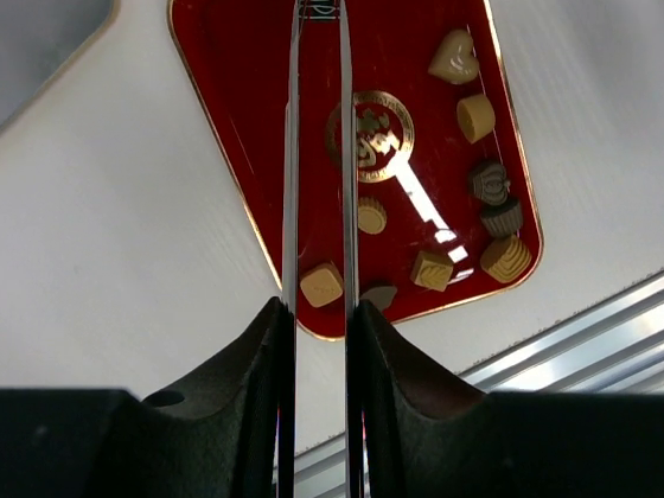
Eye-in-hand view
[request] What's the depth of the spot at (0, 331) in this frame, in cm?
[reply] Roughly 34.8 cm from the viewpoint.
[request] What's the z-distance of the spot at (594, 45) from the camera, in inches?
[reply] About 10.5 in from the camera.
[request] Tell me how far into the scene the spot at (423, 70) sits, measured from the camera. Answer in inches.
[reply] Estimated at 10.8 in.
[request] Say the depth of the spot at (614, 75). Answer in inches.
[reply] I'd say 10.7 in.
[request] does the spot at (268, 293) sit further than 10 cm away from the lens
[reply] Yep.
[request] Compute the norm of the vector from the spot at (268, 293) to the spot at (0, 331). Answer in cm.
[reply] About 21.0 cm, straight-line.
